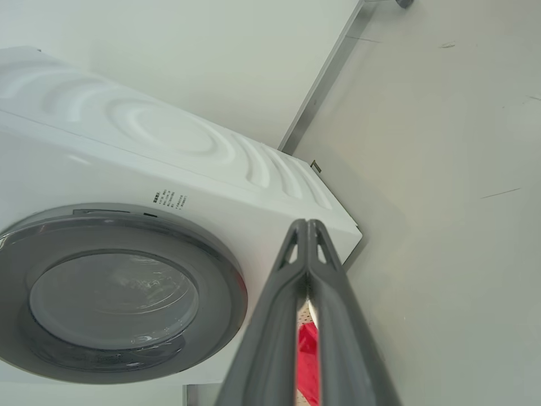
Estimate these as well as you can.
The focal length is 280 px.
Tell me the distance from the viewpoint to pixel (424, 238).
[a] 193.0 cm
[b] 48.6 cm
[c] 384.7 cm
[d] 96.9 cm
[b]
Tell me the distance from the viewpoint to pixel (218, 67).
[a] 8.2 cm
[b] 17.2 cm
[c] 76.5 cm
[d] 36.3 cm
[c]
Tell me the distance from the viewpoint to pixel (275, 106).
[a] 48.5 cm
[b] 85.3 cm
[b]
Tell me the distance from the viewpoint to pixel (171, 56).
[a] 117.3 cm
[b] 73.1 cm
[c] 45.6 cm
[b]
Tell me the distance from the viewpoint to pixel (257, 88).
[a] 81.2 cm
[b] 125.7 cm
[a]
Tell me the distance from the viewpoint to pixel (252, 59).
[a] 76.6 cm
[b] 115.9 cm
[a]
